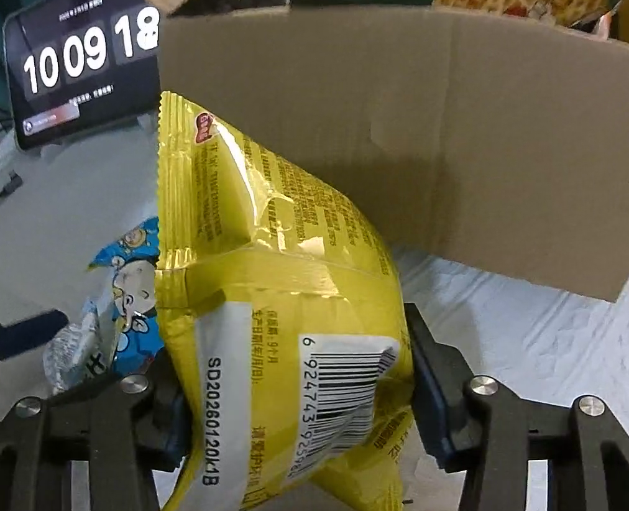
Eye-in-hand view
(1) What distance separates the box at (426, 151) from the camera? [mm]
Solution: 150 millimeters
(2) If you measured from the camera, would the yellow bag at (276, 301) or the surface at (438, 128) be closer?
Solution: the yellow bag at (276, 301)
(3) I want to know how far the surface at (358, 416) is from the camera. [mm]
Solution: 89 millimeters
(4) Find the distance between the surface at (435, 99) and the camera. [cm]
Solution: 14 centimeters
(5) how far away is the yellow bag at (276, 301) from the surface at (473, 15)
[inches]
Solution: 5 inches
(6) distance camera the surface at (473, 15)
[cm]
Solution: 11 centimeters
